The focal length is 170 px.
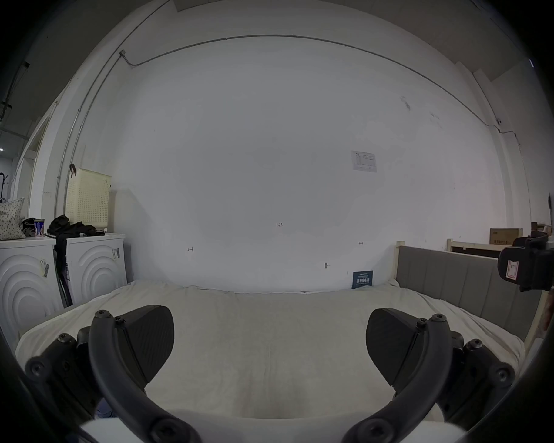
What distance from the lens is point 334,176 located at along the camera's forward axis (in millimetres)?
1195

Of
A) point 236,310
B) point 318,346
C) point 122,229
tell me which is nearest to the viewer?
point 318,346

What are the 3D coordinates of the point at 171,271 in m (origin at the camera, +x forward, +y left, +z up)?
(1.138, 0.818, -0.392)

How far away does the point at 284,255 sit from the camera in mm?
1166

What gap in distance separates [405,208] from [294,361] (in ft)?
4.633

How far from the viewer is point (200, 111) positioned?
1178 mm

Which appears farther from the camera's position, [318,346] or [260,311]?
[260,311]

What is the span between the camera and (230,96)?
3.895 feet

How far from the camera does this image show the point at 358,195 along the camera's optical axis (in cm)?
119.6

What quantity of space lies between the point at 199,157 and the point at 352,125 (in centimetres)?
126.1

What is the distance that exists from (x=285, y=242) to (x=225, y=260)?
17.29 inches

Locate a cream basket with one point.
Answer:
(88, 198)

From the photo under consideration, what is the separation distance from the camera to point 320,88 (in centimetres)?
121.2

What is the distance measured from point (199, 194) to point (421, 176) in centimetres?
193.7

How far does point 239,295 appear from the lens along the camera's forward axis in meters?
0.996

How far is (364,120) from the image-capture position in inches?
47.91

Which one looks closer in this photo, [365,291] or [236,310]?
[236,310]

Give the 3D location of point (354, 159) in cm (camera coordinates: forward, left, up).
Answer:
(120.4, -60.8, 48.5)
